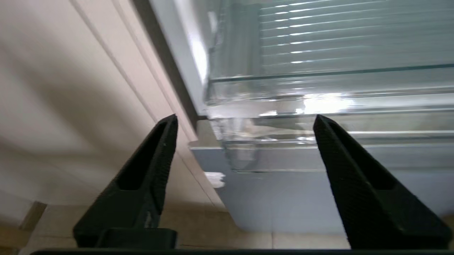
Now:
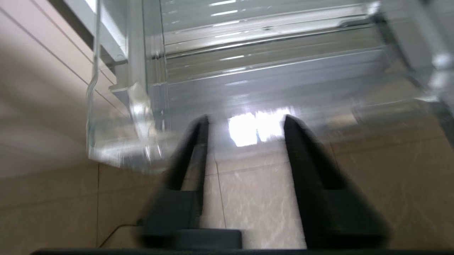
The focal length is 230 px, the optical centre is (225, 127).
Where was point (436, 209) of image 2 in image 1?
out of view
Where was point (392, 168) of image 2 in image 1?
out of view
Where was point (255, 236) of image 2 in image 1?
out of view
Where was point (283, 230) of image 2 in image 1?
out of view
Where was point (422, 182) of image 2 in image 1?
out of view
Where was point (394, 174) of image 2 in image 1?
out of view
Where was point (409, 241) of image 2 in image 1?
out of view
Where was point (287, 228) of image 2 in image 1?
out of view
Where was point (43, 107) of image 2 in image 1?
[116, 145]
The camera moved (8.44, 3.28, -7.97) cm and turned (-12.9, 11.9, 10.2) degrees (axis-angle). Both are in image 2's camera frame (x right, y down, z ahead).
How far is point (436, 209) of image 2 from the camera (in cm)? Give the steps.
In image 1: out of view, so can't triangulate
Depth ≈ 109.0 cm
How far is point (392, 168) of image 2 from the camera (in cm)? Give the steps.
In image 1: out of view, so can't triangulate
Depth ≈ 115.8 cm
